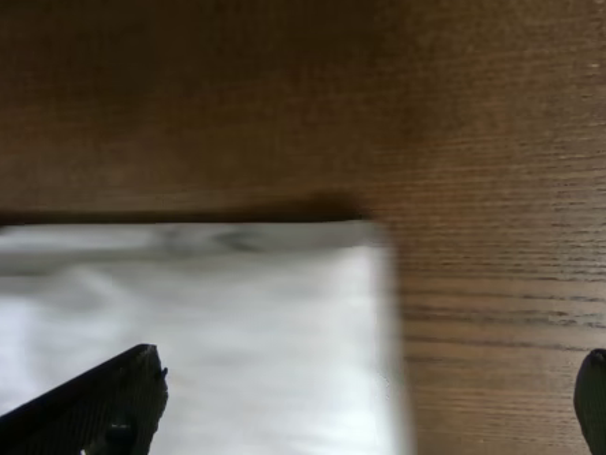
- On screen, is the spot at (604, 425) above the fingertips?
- no
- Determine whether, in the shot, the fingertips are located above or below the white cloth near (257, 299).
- below
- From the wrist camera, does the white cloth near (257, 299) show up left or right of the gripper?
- left
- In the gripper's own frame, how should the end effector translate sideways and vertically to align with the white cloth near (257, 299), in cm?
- 4.8cm left, 4.2cm down
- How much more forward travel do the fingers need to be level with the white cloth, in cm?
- 8.1cm
